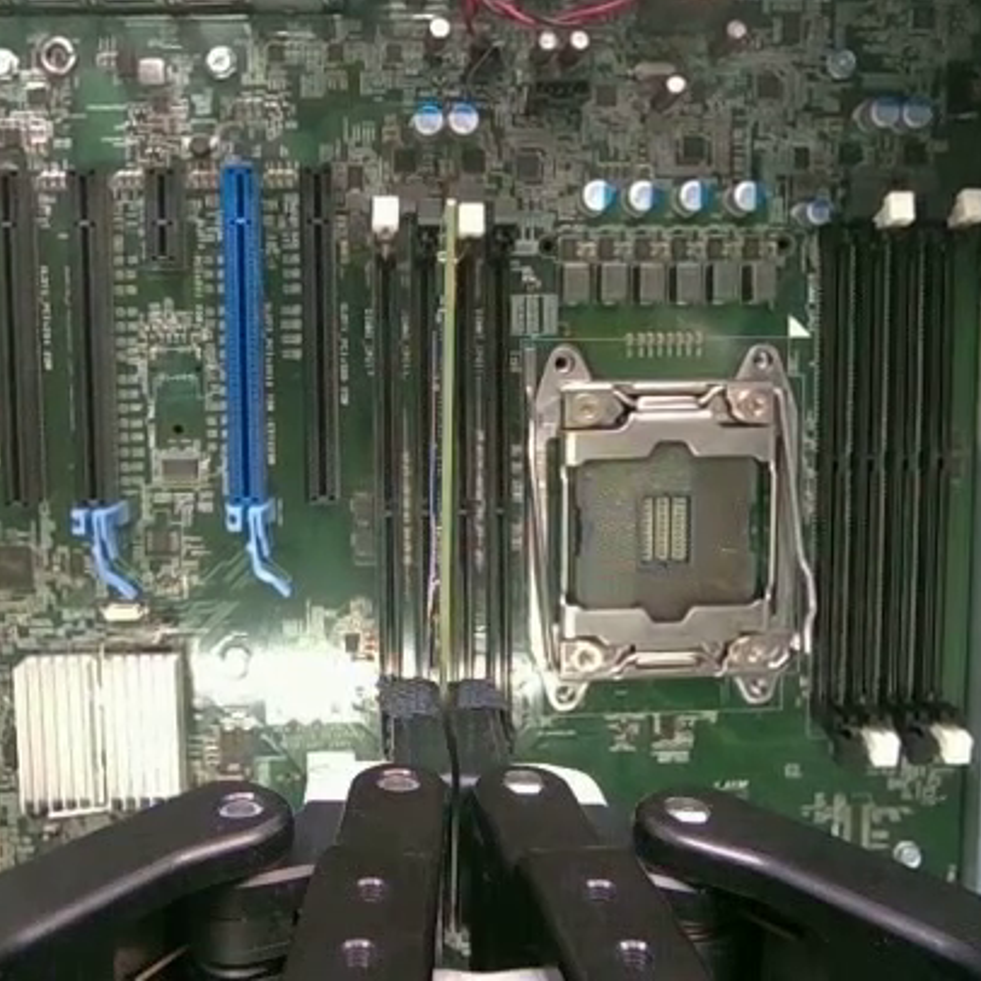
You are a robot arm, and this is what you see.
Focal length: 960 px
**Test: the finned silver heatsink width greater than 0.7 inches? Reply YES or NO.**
YES

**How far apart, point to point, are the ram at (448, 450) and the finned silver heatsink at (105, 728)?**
The distance is about 4.8 inches.

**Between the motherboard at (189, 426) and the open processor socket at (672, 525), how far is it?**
Approximately 5.5 inches.

